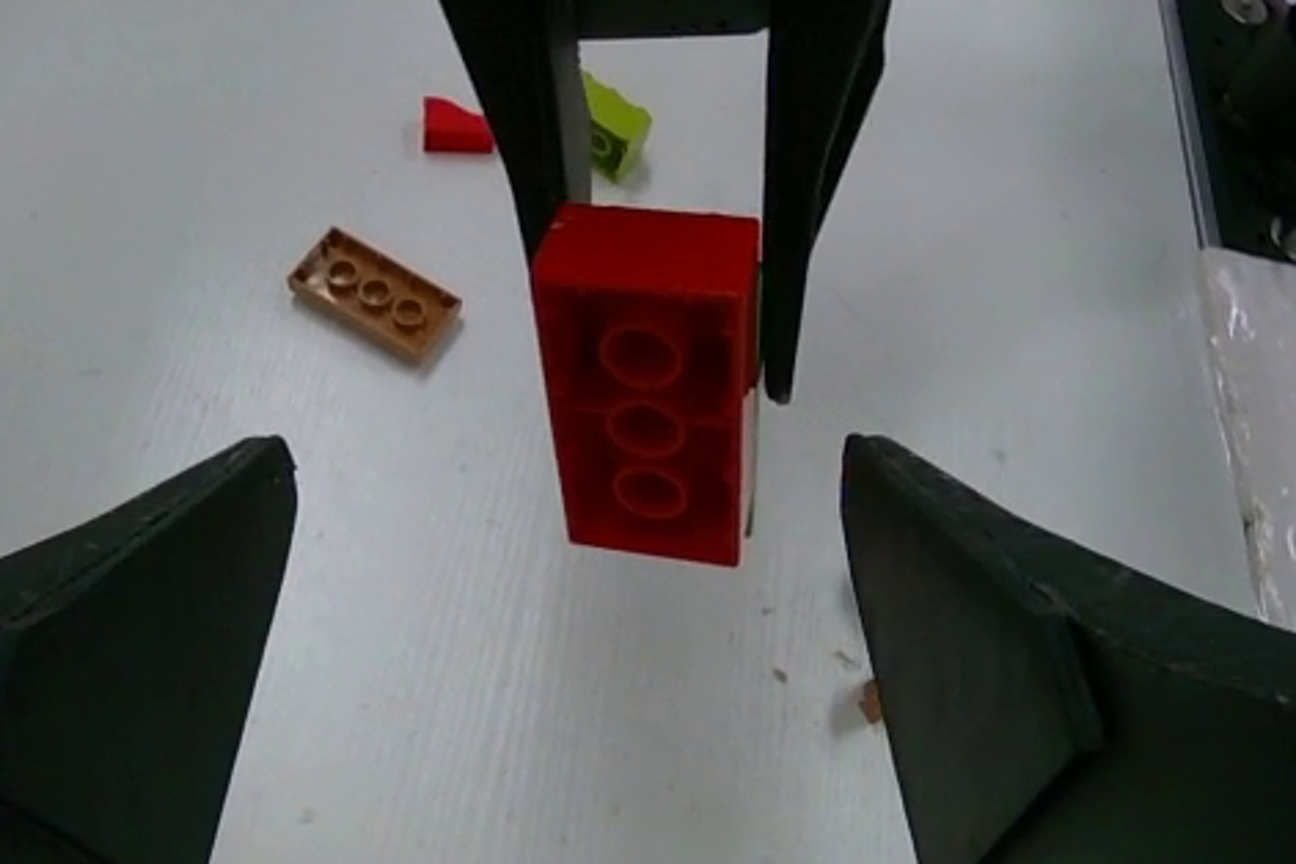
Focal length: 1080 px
[request] How far off is the orange plate near (348, 279) from the green brick near (614, 119)?
[reply] Close to 13.7 centimeters.
[request] The orange plate near (348, 279) — real length?
[reply] Estimated 6.7 centimeters.
[request] What gripper opening do I need for the red lego near (645, 293)?
[reply] Approximately 3.3 centimeters.
[request] Which one is less deep in the scene, the red lego near (645, 293) or the green brick near (614, 119)?
[reply] Should be the red lego.
